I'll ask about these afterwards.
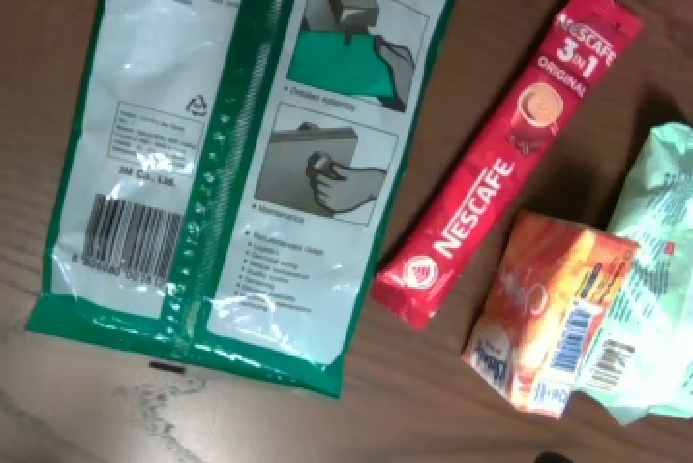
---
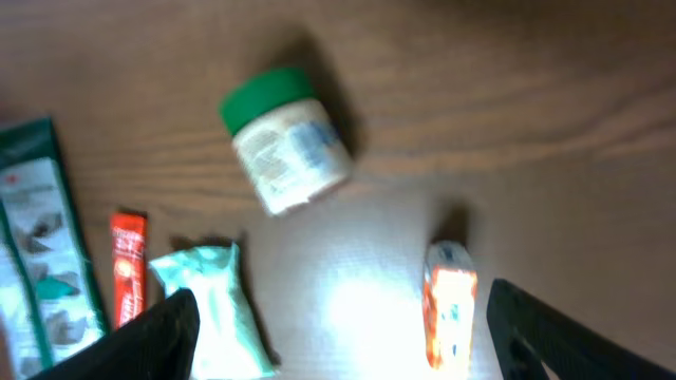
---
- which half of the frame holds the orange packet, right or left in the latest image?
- Left
